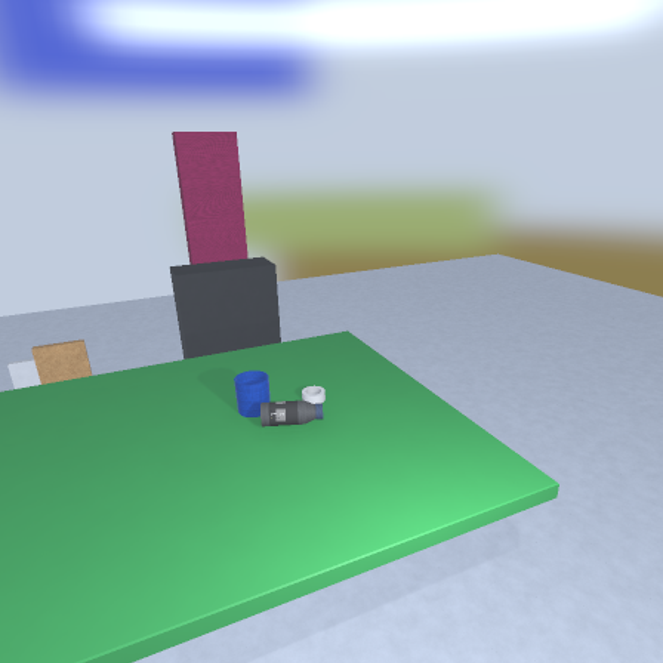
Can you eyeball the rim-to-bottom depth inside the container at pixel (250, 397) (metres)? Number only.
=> 0.067
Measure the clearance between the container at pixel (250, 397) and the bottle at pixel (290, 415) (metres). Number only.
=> 0.012
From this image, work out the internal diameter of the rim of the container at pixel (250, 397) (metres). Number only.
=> 0.061
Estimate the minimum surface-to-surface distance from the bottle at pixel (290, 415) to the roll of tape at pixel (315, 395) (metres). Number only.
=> 0.048
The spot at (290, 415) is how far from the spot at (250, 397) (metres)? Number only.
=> 0.092
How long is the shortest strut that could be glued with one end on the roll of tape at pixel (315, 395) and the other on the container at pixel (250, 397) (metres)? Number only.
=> 0.066
